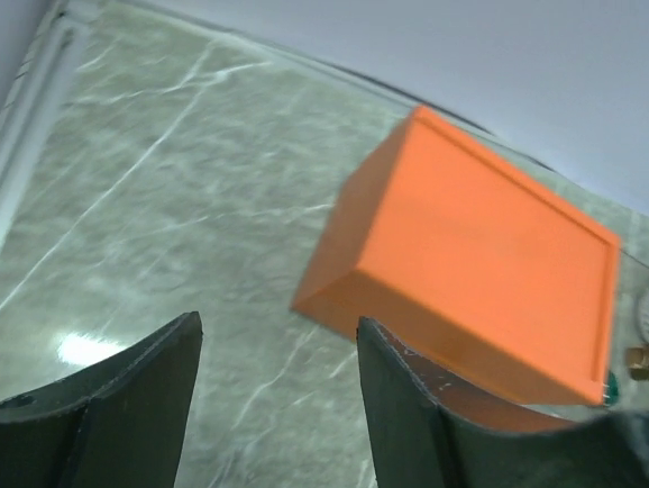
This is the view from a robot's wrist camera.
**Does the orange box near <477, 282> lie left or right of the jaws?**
Right

